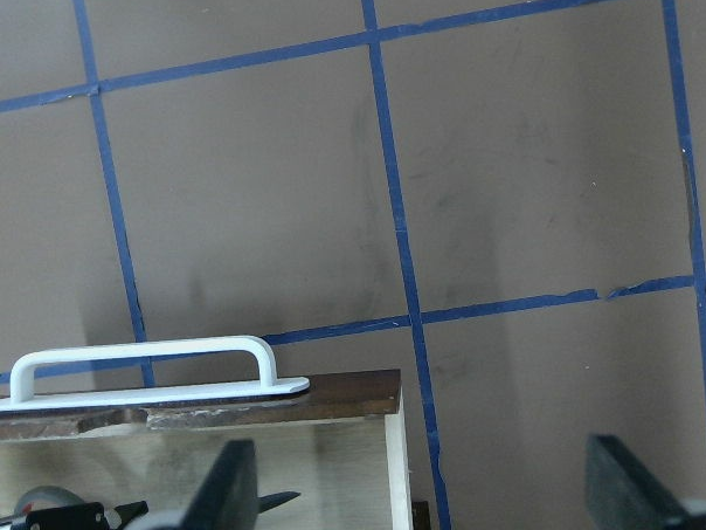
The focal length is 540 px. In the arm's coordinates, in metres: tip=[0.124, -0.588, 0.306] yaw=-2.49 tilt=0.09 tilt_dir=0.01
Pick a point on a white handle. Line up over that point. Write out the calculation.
White handle: at (21, 374)
Where the gripper would land: (417, 302)
Offset right in the image ≈ -0.247 m
Offset up in the image ≈ -0.023 m
Image right, in the arm's axes = (cos(yaw), sin(yaw)) = (cos(-2.49), sin(-2.49)) = (-0.795, -0.606)
Image up, in the arm's axes = (-sin(yaw), cos(yaw)) = (0.606, -0.795)
Move = offset right · image right + offset up · image up = -0.247 · (-0.795, -0.606) + (-0.023) · (0.606, -0.795) = (0.182, 0.168) m
New position = tip + move = (0.124, -0.588) + (0.182, 0.168) = (0.306, -0.420) m
Length of the move = √(0.182² + 0.168²) = 0.248 m
Lined up before moving (within 0.02 m)? 0.248 ≥ 0.02, so no
